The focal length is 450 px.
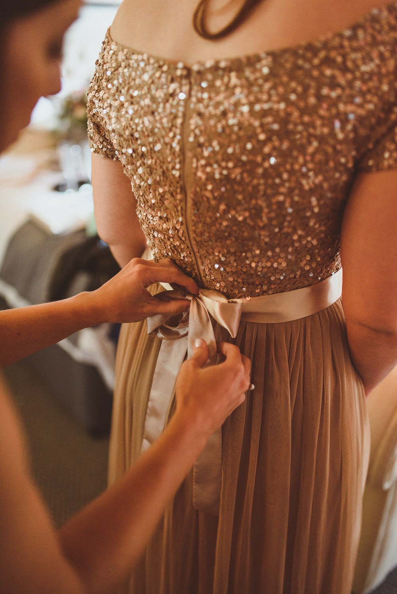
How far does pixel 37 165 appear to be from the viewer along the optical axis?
303cm

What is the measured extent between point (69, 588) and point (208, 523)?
489 millimetres

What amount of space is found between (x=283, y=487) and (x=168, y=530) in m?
0.24

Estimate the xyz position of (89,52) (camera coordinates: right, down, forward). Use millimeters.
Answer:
(-826, -1849, 3410)

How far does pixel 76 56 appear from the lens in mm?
3412

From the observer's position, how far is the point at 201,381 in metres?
0.62

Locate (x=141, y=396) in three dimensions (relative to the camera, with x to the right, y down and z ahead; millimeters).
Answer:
(-116, 203, 917)

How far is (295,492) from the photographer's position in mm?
835

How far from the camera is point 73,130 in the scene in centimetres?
306

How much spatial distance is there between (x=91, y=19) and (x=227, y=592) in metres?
3.66

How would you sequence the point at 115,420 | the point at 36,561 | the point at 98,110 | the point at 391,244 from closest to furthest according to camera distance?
the point at 36,561, the point at 391,244, the point at 98,110, the point at 115,420

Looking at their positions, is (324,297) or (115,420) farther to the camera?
(115,420)

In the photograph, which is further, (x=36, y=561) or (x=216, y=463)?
(x=216, y=463)

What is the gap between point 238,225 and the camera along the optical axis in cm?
63

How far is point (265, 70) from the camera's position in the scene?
0.54m

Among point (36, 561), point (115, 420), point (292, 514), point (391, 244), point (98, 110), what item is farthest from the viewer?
point (115, 420)

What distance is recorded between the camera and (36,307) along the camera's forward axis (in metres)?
0.79

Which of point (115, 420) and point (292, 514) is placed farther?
point (115, 420)

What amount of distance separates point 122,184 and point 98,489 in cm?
133

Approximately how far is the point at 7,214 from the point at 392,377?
206 centimetres

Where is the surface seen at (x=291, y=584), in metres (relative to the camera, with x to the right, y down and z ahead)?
(0.18, 0.56, 0.89)

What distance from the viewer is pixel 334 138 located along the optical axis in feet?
1.81

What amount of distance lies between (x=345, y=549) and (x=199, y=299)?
1.88 feet
